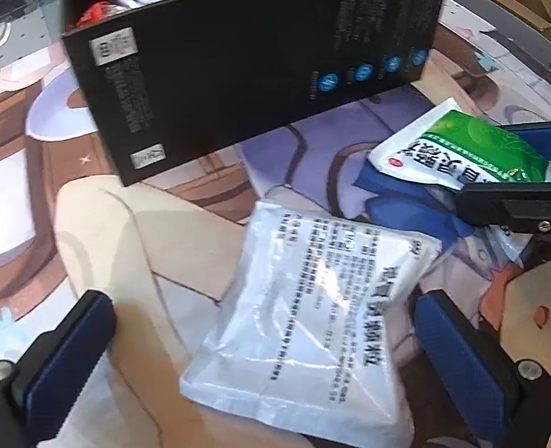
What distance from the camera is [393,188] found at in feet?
0.49

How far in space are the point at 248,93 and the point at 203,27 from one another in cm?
3.8

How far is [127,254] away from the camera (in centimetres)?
12.8

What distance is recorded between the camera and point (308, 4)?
11.5 centimetres

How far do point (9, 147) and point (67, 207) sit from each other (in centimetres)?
6.9

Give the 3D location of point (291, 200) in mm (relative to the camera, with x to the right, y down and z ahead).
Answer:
(6, -9, 143)

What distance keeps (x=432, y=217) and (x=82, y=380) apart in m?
0.14

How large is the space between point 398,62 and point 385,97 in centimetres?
2.1

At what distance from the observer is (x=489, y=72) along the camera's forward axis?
8.07 inches

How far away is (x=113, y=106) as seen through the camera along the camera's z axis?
0.11m

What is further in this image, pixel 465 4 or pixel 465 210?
pixel 465 4

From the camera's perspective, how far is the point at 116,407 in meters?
0.10

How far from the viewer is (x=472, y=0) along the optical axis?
28.6 centimetres

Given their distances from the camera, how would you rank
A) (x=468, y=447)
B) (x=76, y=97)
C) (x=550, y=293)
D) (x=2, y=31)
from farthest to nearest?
(x=2, y=31)
(x=76, y=97)
(x=550, y=293)
(x=468, y=447)

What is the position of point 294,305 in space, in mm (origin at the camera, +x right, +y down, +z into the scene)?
(6, 26, 113)

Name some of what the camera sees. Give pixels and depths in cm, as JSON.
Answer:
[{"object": "white sachet", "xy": [314, 320], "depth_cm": 11.0}]

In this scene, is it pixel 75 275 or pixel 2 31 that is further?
pixel 2 31

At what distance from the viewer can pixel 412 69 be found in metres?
0.18
